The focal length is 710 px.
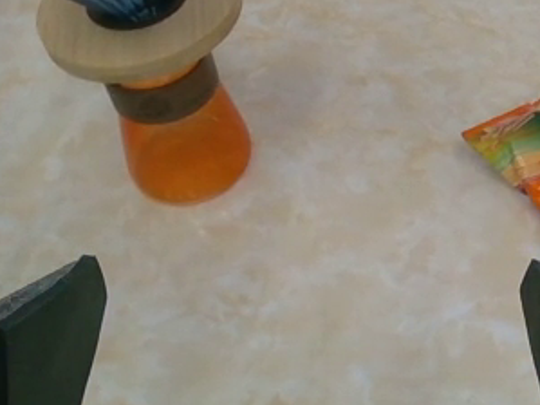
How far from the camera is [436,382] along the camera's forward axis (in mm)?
396

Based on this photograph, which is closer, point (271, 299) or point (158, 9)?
point (158, 9)

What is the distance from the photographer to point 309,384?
408 millimetres

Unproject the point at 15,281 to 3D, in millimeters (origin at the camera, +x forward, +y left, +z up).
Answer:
(485, 168, -52)

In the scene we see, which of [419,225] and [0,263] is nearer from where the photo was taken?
[419,225]

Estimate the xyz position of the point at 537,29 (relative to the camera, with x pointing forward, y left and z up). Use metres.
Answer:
(0.552, -0.216, 0.140)

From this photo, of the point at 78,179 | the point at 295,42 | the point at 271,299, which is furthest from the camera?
the point at 295,42

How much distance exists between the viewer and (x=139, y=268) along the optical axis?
475mm

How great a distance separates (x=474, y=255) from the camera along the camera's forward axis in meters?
0.440

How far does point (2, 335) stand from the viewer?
4.16 inches

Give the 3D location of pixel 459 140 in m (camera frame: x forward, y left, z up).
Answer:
(0.497, -0.136, 0.045)

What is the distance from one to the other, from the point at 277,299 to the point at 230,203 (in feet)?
0.277

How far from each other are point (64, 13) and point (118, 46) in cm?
5.0

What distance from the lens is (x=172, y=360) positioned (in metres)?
0.431

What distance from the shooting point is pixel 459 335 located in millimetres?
410

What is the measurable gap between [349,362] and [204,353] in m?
0.087

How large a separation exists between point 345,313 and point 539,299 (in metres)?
0.298

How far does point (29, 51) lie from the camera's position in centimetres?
62.9

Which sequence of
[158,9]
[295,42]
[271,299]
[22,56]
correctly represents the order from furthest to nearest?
1. [22,56]
2. [295,42]
3. [271,299]
4. [158,9]

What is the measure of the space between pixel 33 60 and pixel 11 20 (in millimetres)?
67

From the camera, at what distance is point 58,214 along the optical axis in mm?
513

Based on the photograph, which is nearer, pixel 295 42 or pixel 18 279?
pixel 18 279

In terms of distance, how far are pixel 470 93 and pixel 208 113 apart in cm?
20.3
